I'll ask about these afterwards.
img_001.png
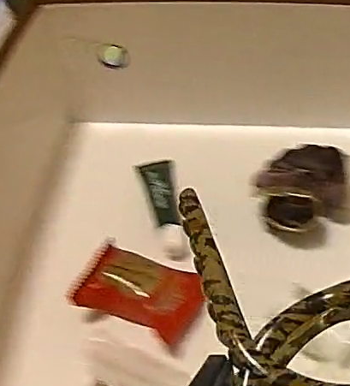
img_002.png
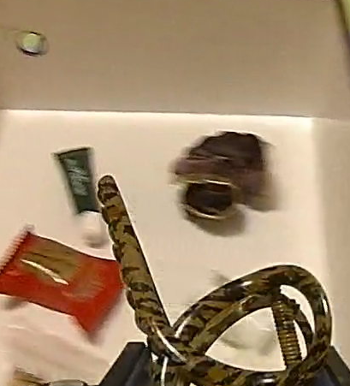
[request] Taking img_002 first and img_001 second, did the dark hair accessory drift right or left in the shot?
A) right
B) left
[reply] A)
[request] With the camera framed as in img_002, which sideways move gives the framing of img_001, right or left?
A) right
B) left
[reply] B)
